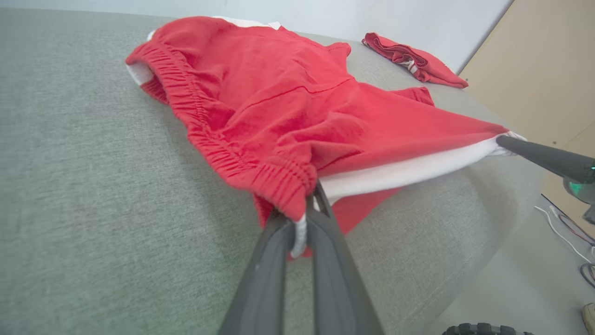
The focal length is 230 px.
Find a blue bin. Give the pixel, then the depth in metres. I don't see any blue bin in this image.
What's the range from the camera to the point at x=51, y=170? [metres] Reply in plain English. It's about 0.122 meters away.
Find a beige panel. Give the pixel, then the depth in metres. x=539, y=65, 0.894 meters
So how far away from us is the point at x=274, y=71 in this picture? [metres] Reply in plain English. Somewhere near 0.220 meters.
